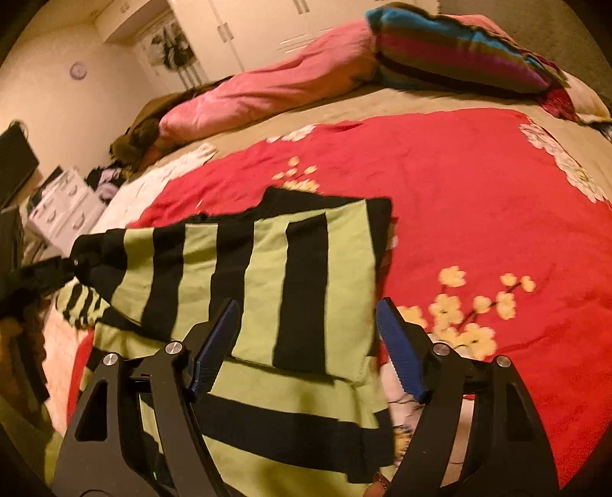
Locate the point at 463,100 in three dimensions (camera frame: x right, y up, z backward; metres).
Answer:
(0.380, 0.344, -0.392)

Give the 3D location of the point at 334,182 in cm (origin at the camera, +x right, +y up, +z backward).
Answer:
(3.8, 8.0, -29.7)

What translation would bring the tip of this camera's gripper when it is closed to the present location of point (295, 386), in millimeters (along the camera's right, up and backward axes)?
(-9, -68, -20)

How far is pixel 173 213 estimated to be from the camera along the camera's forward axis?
1.293 feet

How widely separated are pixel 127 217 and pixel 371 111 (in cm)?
70.6

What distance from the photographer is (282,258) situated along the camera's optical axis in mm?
234

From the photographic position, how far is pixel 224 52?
1.712 metres

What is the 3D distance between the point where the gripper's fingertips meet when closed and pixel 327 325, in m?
0.051

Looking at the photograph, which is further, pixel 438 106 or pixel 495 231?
pixel 438 106

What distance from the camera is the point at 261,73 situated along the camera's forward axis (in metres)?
0.644

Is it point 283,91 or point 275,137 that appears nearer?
point 275,137

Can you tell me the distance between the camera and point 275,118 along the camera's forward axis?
625 millimetres

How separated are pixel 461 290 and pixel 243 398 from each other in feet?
0.633

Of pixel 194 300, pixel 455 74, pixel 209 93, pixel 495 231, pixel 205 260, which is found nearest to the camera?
pixel 495 231

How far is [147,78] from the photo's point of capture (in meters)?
2.089

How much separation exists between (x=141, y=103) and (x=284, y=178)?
3.139 meters

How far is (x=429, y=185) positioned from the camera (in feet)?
0.790

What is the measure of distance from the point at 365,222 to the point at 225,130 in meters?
0.687

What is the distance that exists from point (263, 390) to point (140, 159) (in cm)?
115.1

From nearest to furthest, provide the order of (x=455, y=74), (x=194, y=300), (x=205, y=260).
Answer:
(x=194, y=300), (x=205, y=260), (x=455, y=74)

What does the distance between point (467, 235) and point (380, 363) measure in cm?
14.2

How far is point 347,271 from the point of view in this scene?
19.3 cm

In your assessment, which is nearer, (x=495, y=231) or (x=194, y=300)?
(x=495, y=231)

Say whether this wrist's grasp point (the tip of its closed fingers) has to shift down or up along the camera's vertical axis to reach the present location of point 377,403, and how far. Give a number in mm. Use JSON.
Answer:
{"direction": "down", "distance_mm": 65}

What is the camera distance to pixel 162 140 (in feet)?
2.682

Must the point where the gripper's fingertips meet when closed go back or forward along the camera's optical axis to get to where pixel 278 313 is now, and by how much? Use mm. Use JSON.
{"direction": "forward", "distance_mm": 67}

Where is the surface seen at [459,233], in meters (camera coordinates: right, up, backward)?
(0.146, 0.010, -0.190)
